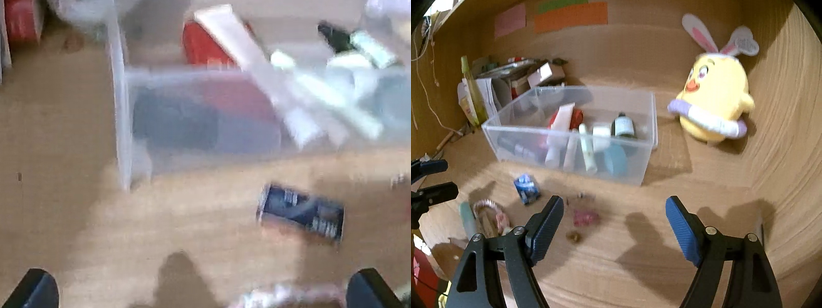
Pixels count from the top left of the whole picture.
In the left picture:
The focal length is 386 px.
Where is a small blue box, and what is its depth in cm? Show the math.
Position in the image: (301, 213)
Opposite edges: (259, 200), (343, 224)
Size in pixels = sqrt((343 - 259)^2 + (224 - 200)^2) = 87 px
True size ≈ 5.0 cm
Depth = focal length * true size / size in pixels = 386 * 5.0 / 87 = 22.2 cm
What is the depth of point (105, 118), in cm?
25.8
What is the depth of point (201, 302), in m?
0.177
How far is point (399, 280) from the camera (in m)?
0.192
